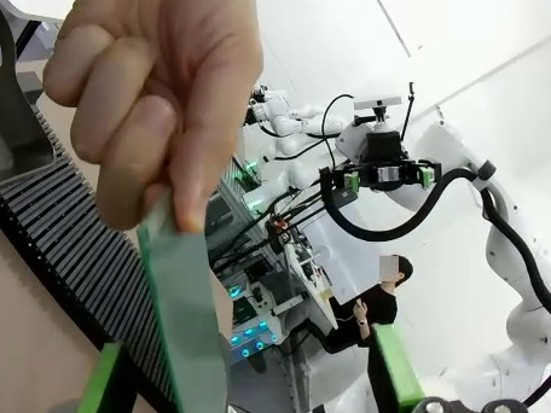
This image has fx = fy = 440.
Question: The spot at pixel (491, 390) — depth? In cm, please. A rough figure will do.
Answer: Roughly 70 cm from the viewpoint.

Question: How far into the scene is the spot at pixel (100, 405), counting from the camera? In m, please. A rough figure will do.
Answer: 0.10 m or so.

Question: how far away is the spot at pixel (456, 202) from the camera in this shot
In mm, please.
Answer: 4835 mm or so.

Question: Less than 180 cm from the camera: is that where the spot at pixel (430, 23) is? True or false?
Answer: False.

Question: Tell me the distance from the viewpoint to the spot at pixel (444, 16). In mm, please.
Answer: About 3881 mm from the camera.

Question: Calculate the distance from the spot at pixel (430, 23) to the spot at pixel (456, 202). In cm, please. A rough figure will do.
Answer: approx 205 cm

